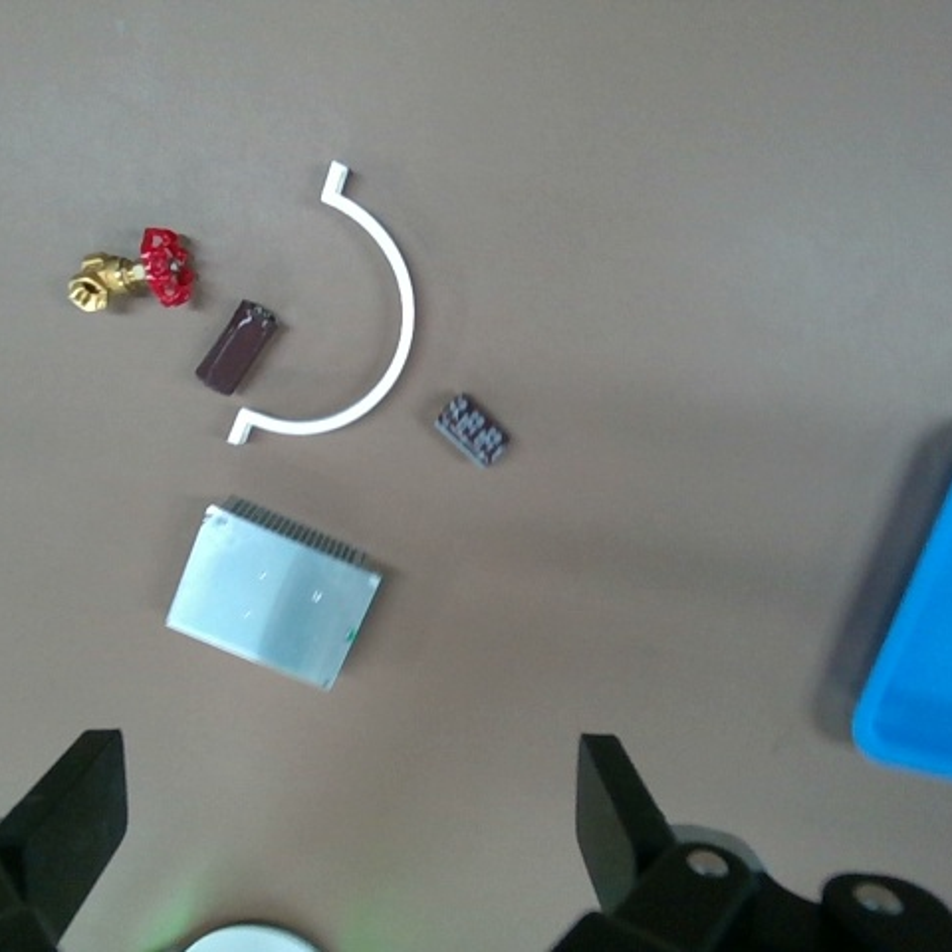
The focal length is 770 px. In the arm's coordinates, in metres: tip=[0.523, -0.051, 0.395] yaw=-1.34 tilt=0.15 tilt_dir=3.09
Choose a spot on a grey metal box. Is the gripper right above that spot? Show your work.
Grey metal box: at (278, 619)
Where the gripper would land: (406, 445)
Offset right in the image: about -0.094 m
Offset up in the image: about -0.120 m
Image right, in the arm's axes = (cos(yaw), sin(yaw)) = (cos(-1.34), sin(-1.34)) = (0.229, -0.973)
Image up, in the arm's axes = (-sin(yaw), cos(yaw)) = (0.973, 0.229)
Move = offset right * image right + offset up * image up = -0.094 * (0.229, -0.973) + (-0.120) * (0.973, 0.229) = (-0.138, 0.064) m
Goal = tip + move = (0.523, -0.051) + (-0.138, 0.064) = (0.385, 0.013) m
Length of the move = sqrt((-0.138)^2 + 0.064^2) = 0.152 m
Lined up (within 0.02 m)? 0.152 >= 0.02, so no
